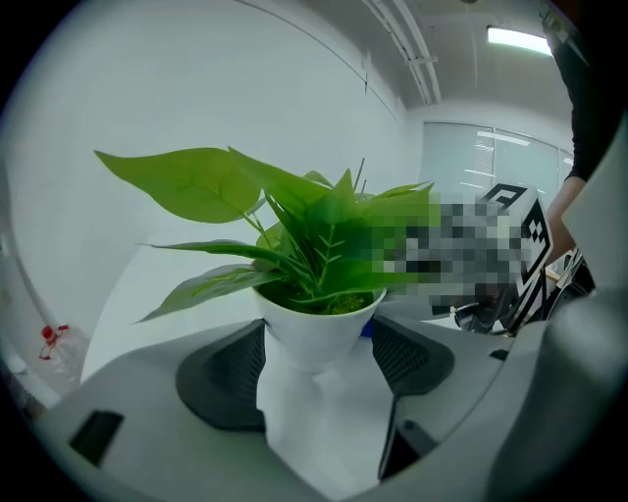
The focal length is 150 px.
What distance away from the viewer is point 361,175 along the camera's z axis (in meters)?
1.238

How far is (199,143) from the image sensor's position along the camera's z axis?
443 millimetres

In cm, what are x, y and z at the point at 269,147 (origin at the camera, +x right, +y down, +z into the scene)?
(-23.3, -52.6, 65.5)

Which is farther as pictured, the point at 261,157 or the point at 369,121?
the point at 369,121

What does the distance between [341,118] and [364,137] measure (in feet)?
1.106

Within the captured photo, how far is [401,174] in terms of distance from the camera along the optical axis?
1.865 m

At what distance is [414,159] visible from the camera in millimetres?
1696

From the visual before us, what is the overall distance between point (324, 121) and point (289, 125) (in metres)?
0.286

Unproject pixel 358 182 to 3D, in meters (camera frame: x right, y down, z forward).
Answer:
(0.395, -0.605, 1.241)

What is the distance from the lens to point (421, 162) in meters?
1.653

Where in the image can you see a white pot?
(319, 328)

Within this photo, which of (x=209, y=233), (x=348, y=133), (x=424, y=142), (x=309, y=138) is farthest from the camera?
(x=424, y=142)

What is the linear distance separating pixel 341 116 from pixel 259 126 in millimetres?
678

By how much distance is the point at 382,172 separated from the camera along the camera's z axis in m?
1.475

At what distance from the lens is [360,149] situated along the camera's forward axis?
111.8cm

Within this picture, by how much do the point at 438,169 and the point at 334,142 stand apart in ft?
5.586

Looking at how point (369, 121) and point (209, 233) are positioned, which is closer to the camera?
point (209, 233)

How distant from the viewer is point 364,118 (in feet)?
3.361
